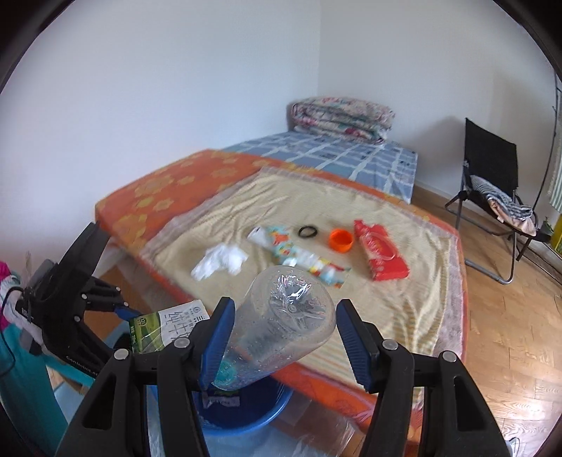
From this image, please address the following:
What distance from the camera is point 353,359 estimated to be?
8.1cm

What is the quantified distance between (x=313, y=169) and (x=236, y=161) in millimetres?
322

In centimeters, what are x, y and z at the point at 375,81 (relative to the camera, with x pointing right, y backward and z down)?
(78.1, -132.3, -139.1)

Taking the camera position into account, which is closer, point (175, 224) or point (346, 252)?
point (346, 252)

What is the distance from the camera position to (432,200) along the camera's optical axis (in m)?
1.408

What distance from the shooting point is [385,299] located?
0.329m

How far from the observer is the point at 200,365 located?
65mm

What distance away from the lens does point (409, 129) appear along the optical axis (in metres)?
1.403

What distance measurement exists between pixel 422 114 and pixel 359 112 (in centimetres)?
67.2

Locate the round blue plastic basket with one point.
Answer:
[246,418]

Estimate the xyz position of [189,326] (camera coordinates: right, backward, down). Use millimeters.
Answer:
(-111, -225, 96)

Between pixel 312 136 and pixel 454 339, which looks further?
pixel 312 136

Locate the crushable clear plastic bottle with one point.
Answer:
(278, 329)

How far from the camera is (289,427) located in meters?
0.384

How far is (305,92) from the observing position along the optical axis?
4.951 ft

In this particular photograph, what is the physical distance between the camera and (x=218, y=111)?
0.981 metres

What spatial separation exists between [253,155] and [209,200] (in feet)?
1.427

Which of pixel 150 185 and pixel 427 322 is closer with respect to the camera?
pixel 427 322

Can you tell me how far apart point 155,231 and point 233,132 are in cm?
92.2
